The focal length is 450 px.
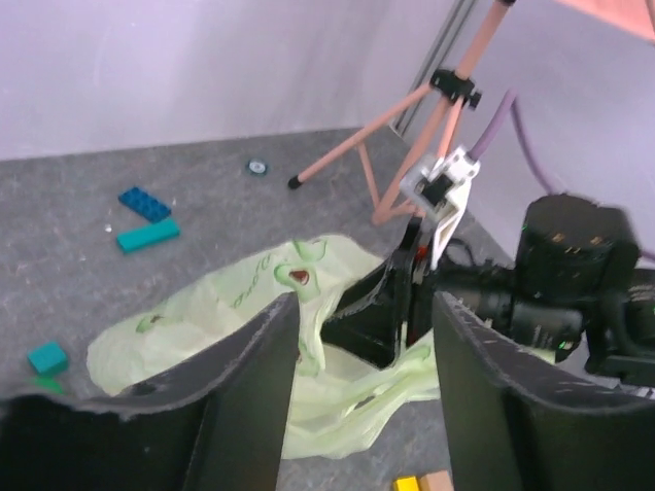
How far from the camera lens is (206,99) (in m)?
0.725

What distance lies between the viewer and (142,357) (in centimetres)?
37.6

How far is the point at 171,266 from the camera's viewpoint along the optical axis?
0.602 meters

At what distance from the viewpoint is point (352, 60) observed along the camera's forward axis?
0.822m

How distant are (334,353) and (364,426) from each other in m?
0.071

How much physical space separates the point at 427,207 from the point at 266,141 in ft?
1.908

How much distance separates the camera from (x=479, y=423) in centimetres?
7.6

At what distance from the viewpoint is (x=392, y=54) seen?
0.866m

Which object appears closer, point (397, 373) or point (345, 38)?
point (397, 373)

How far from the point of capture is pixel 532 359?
0.277 feet

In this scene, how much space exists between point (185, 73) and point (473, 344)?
682mm

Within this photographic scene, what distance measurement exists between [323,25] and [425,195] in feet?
1.790

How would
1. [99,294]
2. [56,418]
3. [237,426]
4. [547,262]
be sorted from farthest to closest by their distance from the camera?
[99,294]
[547,262]
[237,426]
[56,418]

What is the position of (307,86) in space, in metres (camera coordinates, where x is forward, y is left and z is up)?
(0.815, 0.035, 0.287)

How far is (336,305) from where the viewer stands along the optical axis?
0.388 meters

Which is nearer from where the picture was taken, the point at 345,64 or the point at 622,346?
the point at 622,346

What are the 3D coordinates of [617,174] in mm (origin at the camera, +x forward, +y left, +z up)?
(690, -479, 118)

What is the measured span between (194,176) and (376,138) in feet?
1.355

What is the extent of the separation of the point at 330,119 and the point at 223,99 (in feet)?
0.802

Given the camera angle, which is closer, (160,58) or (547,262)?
(547,262)

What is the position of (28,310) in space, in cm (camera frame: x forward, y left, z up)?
(51.2, 32.1, -7.0)

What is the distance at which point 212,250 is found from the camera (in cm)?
63.8

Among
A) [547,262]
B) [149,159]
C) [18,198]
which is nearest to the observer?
[547,262]
